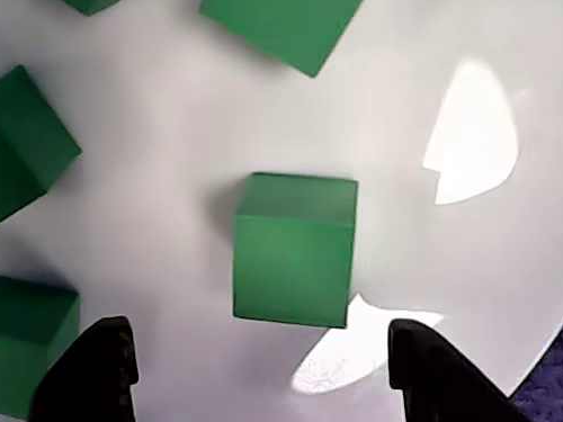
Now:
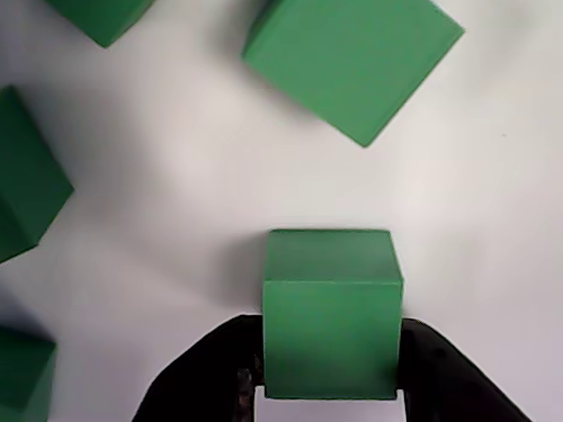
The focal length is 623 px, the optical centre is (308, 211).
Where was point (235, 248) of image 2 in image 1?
[221, 188]
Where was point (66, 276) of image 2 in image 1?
[79, 228]
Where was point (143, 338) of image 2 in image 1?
[150, 279]
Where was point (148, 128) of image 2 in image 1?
[136, 90]
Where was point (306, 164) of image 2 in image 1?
[274, 107]
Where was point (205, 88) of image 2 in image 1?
[180, 50]
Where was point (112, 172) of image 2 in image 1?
[110, 131]
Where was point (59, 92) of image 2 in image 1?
[59, 68]
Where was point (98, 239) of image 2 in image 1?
[103, 191]
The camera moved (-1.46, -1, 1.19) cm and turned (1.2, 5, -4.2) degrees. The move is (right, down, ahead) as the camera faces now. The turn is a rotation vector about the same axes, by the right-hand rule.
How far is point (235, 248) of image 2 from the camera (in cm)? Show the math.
Same point in image 1: (221, 188)
Lens distortion: small
Corrected for the turn = (221, 188) rotated by (-1.2, -5, 4.2) degrees = (166, 192)
Disparity in x = 166 - 235 = -69 px
Pixels from centre = 166 - 308 = -142 px
Depth = (focal length * move right - pixels from centre * move ahead) / disparity = (623 * (-1.46) - (-142) * 1.19) / (-69) = (-909.58 - (-168.98)) / (-69) = -740.6 / (-69) = 10.7 cm
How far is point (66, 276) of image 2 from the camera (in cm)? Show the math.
Same point in image 1: (79, 228)
Lens distortion: too large to triangulate
Estimated depth ~ 10.8 cm
